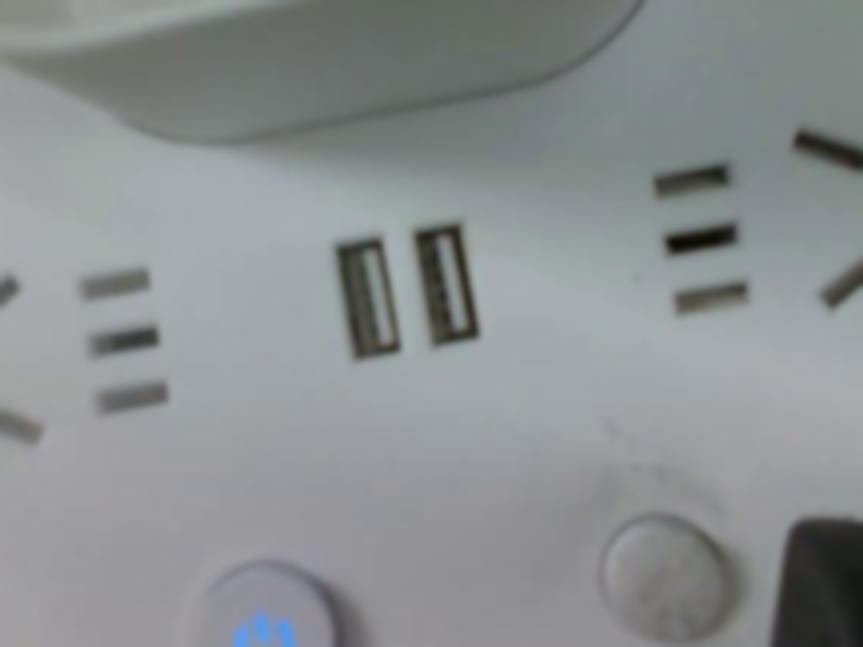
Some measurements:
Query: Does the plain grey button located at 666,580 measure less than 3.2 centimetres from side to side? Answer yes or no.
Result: yes
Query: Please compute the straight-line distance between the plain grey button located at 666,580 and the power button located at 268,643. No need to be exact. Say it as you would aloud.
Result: four centimetres
